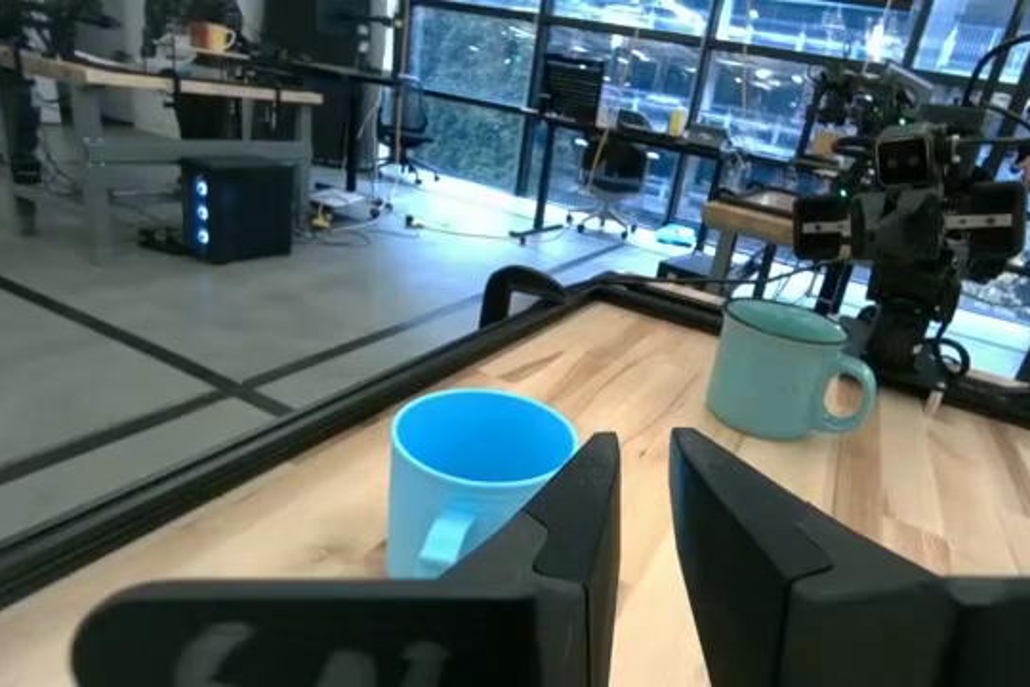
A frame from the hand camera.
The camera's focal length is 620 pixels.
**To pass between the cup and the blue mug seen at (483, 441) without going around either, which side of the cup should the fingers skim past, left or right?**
Right

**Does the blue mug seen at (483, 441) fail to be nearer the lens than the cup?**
No

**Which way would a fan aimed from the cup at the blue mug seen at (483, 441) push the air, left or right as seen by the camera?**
Right

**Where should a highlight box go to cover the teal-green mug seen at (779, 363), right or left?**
Right

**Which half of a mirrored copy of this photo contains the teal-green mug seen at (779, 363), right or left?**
Left

